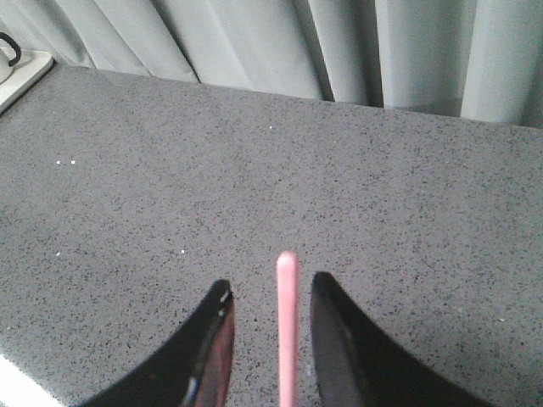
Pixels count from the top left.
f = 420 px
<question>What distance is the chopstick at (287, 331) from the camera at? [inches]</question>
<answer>~7.8in</answer>
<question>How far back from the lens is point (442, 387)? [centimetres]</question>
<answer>~6.3cm</answer>
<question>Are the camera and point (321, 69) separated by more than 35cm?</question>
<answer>yes</answer>
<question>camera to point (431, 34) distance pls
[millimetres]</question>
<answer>~409mm</answer>
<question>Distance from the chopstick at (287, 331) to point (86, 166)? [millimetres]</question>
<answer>~456mm</answer>
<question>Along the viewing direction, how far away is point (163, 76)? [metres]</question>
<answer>~0.637m</answer>
